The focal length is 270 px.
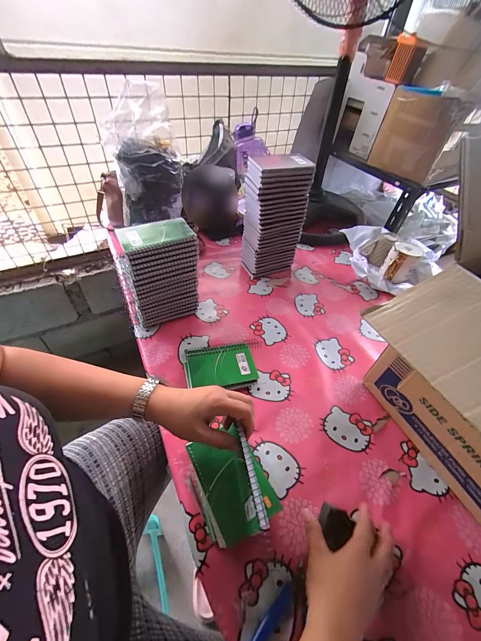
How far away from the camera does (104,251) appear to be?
104.2 cm

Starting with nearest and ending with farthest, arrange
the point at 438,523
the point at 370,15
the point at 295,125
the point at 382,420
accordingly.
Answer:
the point at 438,523 < the point at 382,420 < the point at 370,15 < the point at 295,125

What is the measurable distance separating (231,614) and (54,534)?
0.261 meters

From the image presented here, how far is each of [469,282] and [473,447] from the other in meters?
0.239

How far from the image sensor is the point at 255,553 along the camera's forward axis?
362mm

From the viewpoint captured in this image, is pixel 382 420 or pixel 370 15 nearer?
pixel 382 420

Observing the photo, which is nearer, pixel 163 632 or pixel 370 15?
pixel 163 632

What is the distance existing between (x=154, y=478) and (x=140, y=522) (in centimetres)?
6.6

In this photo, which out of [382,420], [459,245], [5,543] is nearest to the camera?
[5,543]

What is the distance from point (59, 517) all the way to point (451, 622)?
0.467m

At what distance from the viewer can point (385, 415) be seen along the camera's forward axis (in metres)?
0.510

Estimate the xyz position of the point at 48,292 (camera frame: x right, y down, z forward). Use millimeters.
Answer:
(-712, -105, 1000)

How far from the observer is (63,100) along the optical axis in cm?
71.5

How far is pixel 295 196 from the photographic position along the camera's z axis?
631 mm

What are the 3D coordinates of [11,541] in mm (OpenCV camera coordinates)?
(-149, 144, 176)

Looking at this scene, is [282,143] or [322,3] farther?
[282,143]

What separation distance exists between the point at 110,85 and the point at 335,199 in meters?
0.779

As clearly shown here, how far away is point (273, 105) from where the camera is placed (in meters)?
1.004

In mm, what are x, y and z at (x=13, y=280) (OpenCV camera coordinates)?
(-797, -141, 948)

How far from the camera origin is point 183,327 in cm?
62.7

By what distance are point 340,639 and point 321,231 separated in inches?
35.73

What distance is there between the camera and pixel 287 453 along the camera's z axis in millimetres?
455

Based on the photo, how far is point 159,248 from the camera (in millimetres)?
487
